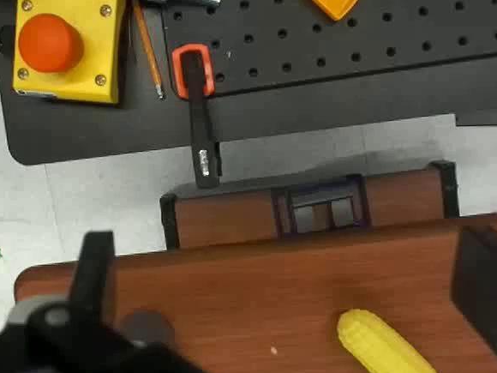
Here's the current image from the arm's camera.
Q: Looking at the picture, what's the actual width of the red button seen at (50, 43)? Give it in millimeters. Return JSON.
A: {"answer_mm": 42}
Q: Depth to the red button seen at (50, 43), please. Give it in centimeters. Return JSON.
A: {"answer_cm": 43.0}
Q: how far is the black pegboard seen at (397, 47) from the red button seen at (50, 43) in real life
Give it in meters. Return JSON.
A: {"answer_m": 0.253}
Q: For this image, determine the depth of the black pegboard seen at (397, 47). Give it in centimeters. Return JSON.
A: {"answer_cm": 46.7}
